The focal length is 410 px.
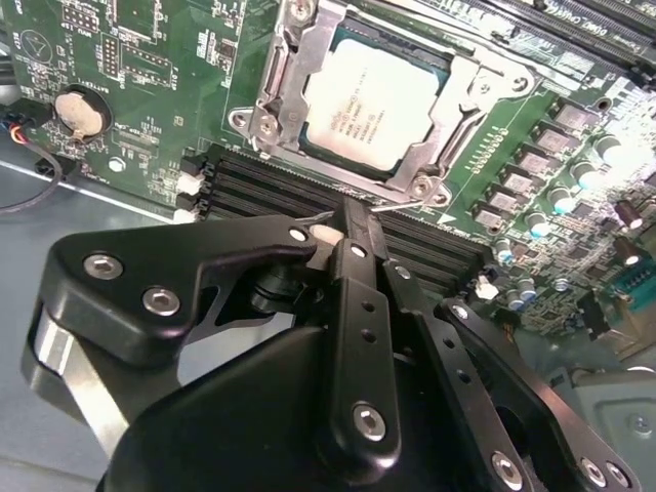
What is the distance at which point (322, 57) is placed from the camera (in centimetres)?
14.4

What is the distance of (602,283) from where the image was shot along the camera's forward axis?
207mm

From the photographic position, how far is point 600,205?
0.582 ft

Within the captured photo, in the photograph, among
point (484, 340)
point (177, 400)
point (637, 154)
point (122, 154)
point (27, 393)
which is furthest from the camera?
point (122, 154)

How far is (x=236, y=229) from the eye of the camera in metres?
0.100

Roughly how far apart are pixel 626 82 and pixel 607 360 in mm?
139

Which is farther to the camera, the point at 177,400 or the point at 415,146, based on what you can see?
the point at 415,146

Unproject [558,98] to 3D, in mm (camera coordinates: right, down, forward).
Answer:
(86, -54, 150)

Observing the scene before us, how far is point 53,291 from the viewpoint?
2.60 inches

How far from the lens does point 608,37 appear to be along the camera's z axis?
133 mm

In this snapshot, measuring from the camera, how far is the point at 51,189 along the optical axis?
0.604 feet

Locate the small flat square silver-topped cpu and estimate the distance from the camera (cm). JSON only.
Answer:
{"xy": [377, 97], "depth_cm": 15.0}

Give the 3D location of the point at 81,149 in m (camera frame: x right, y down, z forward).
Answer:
(-0.118, -0.046, 0.194)

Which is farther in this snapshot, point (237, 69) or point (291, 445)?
point (237, 69)

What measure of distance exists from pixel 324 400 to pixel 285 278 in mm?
46

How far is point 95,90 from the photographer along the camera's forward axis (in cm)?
17.2

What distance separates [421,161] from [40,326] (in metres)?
0.140

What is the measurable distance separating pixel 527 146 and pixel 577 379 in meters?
0.118

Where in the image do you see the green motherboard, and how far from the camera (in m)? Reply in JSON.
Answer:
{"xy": [134, 60], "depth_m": 0.161}
